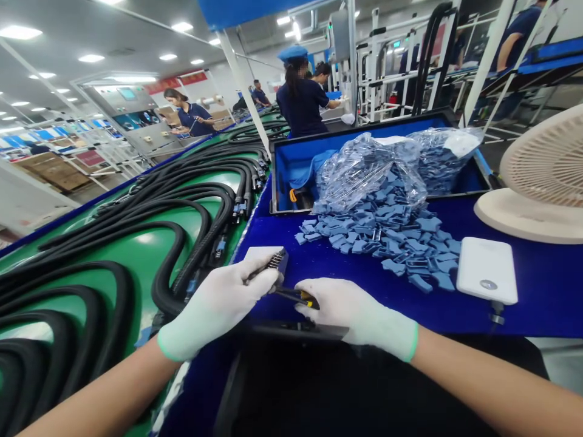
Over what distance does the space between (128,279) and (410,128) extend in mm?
1175

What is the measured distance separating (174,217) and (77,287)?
1.410 ft

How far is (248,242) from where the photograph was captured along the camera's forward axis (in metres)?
0.578

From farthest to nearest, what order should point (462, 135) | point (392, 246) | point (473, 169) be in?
point (473, 169) > point (462, 135) > point (392, 246)

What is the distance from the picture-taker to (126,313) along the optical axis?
1.676ft

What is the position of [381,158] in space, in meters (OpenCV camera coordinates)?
(0.231, -0.203, 0.486)

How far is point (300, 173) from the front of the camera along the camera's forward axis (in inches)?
33.45

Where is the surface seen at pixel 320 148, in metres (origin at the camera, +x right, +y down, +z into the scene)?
(0.121, -0.382, 0.784)

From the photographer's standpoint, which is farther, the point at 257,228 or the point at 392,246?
the point at 257,228

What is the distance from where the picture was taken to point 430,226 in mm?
413

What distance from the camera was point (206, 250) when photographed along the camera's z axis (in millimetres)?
588

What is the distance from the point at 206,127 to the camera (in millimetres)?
3222

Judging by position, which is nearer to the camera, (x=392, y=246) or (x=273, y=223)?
(x=392, y=246)

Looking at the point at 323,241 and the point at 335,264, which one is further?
the point at 323,241

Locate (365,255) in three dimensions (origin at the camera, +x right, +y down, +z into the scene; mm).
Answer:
(169, 112, 433)

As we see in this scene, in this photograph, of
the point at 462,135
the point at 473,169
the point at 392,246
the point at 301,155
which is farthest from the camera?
the point at 301,155

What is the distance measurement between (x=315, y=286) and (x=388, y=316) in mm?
105

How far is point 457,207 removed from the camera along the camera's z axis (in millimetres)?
548

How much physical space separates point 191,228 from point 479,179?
0.998m

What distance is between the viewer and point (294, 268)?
443 mm

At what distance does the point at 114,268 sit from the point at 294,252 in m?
0.646

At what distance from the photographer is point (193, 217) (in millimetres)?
850

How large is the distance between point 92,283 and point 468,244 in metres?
1.069
